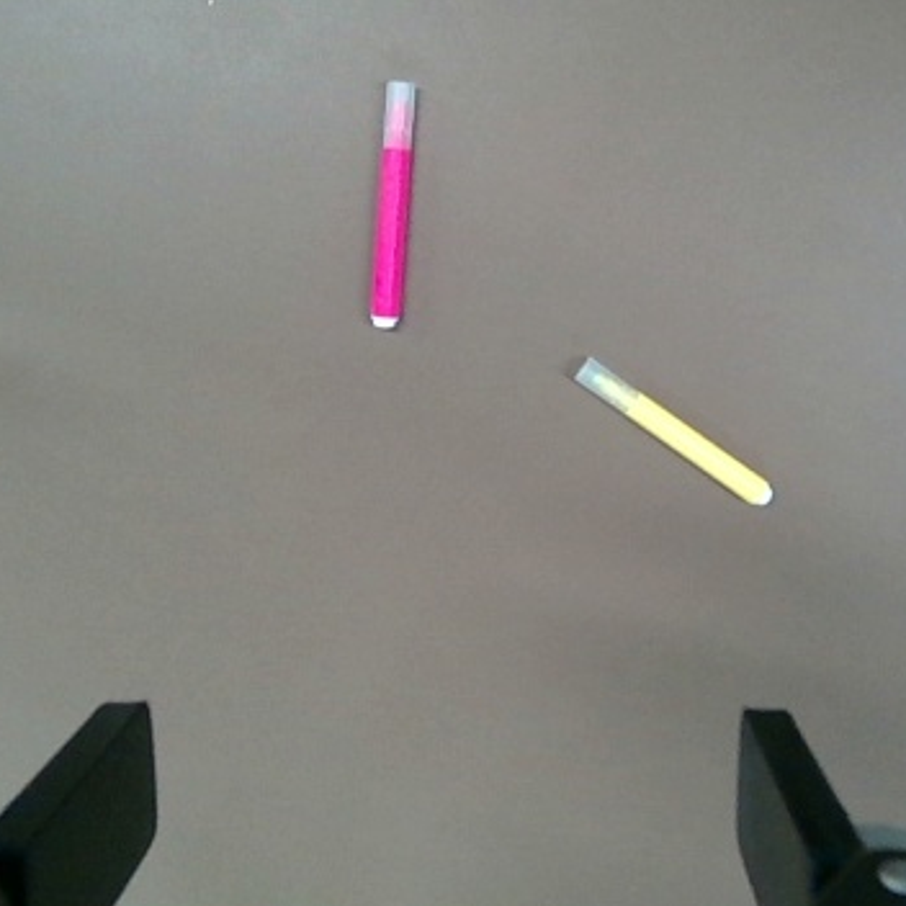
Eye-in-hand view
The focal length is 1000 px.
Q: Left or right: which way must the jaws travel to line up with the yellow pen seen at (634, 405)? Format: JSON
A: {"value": "right"}
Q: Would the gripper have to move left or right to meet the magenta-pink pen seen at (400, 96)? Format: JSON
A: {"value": "left"}
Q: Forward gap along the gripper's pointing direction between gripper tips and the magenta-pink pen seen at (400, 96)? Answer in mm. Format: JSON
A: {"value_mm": 396}
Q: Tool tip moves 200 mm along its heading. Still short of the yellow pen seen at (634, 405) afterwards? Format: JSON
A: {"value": true}
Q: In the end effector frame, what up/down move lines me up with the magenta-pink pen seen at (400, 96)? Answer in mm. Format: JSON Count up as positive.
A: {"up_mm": 164}
